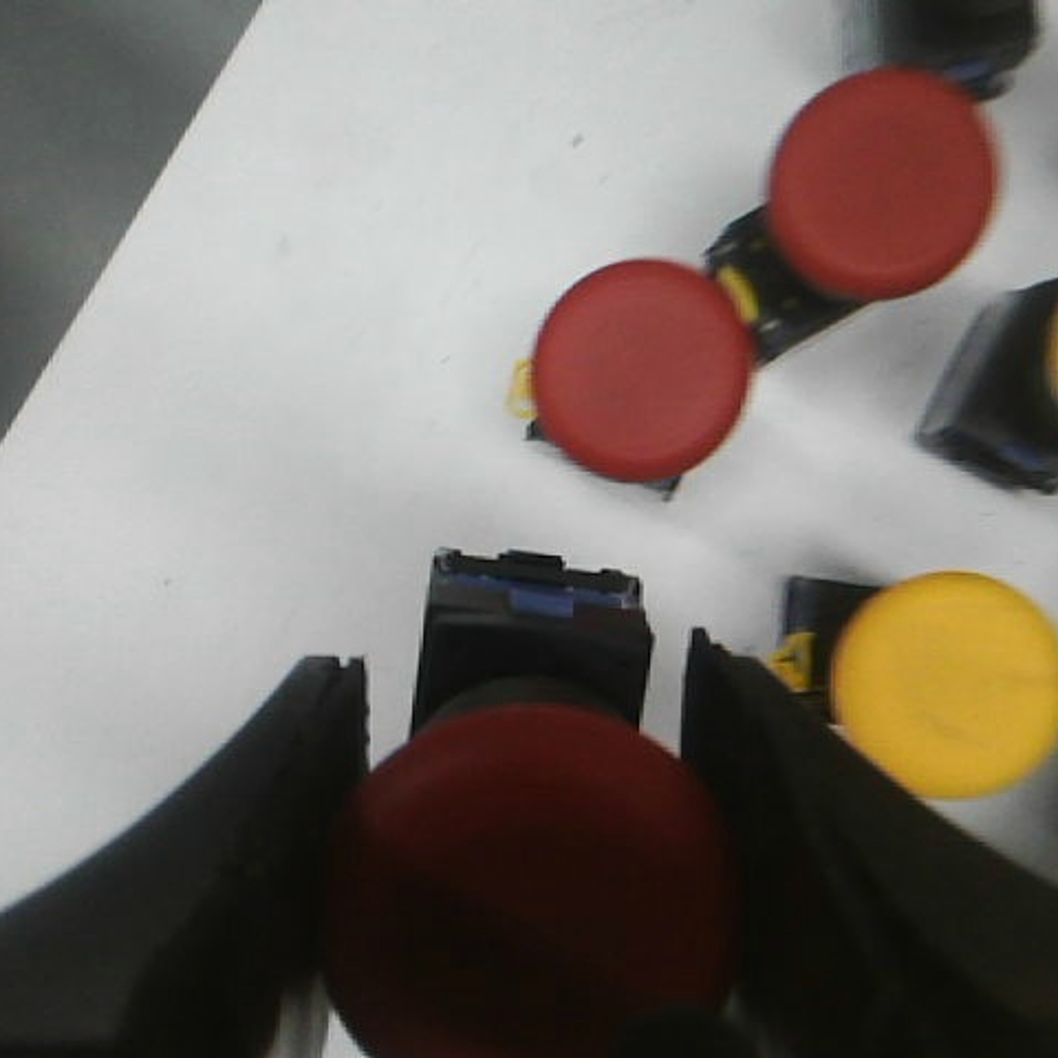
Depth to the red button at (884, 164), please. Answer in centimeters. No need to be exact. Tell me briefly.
Looking through the camera, the red button at (884, 164) is about 18 centimeters away.

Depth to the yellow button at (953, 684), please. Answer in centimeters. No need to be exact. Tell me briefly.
Looking through the camera, the yellow button at (953, 684) is about 18 centimeters away.

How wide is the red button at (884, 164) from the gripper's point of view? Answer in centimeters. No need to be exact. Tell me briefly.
The red button at (884, 164) is approximately 4 centimeters in width.

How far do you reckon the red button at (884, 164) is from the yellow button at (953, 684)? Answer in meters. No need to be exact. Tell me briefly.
The distance from the red button at (884, 164) to the yellow button at (953, 684) is 0.09 meters.

